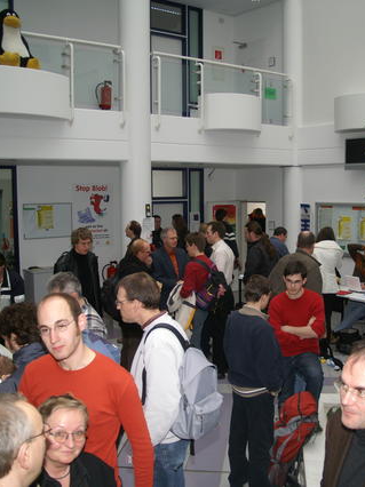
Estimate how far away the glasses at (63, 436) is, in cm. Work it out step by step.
Edge pixels: (46, 435), (85, 437)
Real size ≈ 13.4 cm
Apparent size = sqrt((85 - 46)^2 + (437 - 435)^2) = 39 px
Focal length ≈ 550 px
Distance from the camera = focal length * real size / apparent size = 550 * 13.4 / 39 = 189.0 cm
